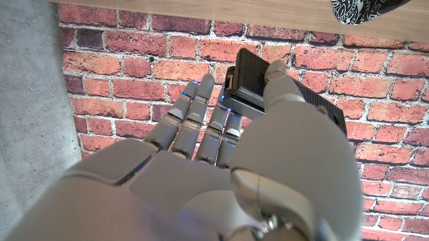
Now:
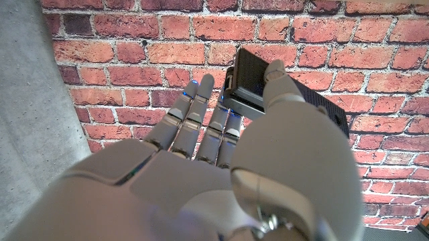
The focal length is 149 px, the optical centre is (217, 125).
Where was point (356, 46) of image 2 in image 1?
[355, 75]
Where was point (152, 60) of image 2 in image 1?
[157, 76]
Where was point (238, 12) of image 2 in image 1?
[243, 37]
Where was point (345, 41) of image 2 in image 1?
[344, 70]
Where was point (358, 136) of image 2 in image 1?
[362, 165]
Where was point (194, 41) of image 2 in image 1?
[199, 61]
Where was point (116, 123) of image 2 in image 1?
[114, 135]
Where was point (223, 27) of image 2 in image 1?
[228, 50]
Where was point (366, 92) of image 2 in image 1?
[367, 119]
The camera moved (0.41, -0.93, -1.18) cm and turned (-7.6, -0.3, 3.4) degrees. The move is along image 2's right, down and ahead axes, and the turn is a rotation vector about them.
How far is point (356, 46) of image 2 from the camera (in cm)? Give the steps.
In image 1: (355, 75)
Lens distortion: small, but non-square pixels can throw off triangulation
Depth ≈ 45.7 cm
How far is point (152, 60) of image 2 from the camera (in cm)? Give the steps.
In image 1: (157, 76)
Lens distortion: small, but non-square pixels can throw off triangulation
Depth ≈ 49.7 cm
